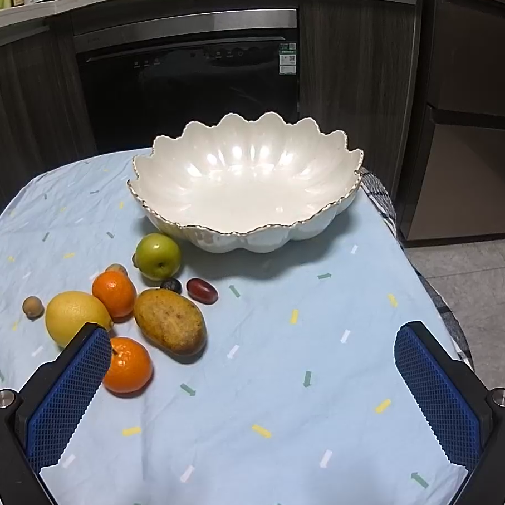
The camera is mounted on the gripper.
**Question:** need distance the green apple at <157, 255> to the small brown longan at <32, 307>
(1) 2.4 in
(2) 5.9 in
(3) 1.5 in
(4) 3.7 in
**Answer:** 2

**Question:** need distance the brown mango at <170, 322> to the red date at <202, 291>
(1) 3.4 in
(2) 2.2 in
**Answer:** 2

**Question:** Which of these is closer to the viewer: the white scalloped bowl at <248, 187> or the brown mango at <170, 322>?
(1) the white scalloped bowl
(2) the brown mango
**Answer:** 2

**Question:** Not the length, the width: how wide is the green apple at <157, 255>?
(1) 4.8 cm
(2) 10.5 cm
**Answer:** 1

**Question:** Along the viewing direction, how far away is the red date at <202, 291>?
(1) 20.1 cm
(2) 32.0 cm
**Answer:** 2

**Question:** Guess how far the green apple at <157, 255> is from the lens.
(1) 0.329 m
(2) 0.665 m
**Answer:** 1

